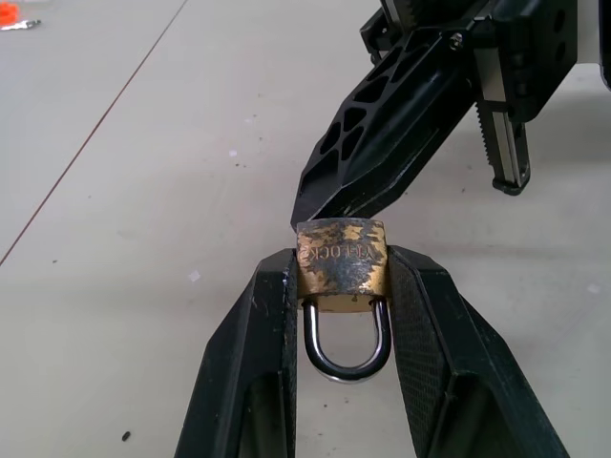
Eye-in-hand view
Question: How far away from the viewer does pixel (305, 188) sit? Roughly is fine. Don't use digits.
Answer: One hundred sixteen millimetres.

Question: So how far away from us is the padlock @ (342, 256) in this picture? Roughly is fine. Don't use digits.
Answer: Ninety-two millimetres.

Question: How far into the scene is pixel (378, 328), counting from the camera? Roughly is fine. Don't use digits.
Answer: Ninety millimetres.

Question: Of the two, pixel (140, 113) and pixel (212, 299), which is closest to the camera?
Answer: Pixel (212, 299).

Question: Estimate depth: pixel (101, 440). Roughly is fine. Don't use digits.
Answer: One hundred thirty-two millimetres.

Question: Camera-to-pixel (124, 423) range? Roughly is fine. Don't use digits.
Answer: One hundred thirty-six millimetres.

Question: How far does pixel (259, 297) lie from the point of view of this shot? Roughly is fine. Don't use digits.
Answer: Seventy-two millimetres.

